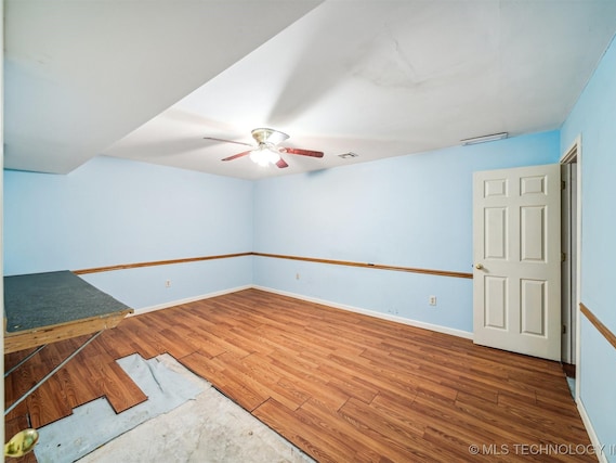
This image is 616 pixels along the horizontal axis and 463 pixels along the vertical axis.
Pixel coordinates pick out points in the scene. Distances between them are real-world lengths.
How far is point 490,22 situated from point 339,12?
2.40 ft

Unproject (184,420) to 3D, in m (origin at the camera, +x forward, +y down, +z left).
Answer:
(1.86, 1.32, 0.85)

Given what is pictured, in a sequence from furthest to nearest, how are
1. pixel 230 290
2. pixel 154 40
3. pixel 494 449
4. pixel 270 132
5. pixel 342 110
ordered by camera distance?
pixel 230 290 > pixel 270 132 > pixel 342 110 > pixel 494 449 > pixel 154 40

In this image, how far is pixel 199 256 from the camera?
4.66 meters

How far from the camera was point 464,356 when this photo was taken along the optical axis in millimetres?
2571

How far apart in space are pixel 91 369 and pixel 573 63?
436 centimetres

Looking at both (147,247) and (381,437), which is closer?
(381,437)

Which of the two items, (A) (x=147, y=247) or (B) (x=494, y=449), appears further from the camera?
(A) (x=147, y=247)

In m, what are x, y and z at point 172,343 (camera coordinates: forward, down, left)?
(3.01, 1.26, 1.51)

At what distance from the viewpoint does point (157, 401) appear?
2053 mm

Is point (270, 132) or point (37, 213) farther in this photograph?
point (37, 213)

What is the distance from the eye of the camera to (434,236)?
320 cm

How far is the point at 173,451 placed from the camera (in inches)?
63.7

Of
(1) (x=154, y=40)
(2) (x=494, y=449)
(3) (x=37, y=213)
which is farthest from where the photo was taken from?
(3) (x=37, y=213)

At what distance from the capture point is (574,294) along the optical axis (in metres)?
2.32

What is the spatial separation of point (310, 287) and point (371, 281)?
1.22 meters

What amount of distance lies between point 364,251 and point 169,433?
295 cm

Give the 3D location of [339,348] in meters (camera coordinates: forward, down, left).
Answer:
(2.83, 1.28, -0.35)

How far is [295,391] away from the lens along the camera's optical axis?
6.99 feet

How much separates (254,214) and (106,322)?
3.96m

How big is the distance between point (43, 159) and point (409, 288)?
4.29 metres

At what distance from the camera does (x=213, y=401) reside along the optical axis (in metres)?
2.04

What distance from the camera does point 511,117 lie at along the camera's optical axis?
219 cm
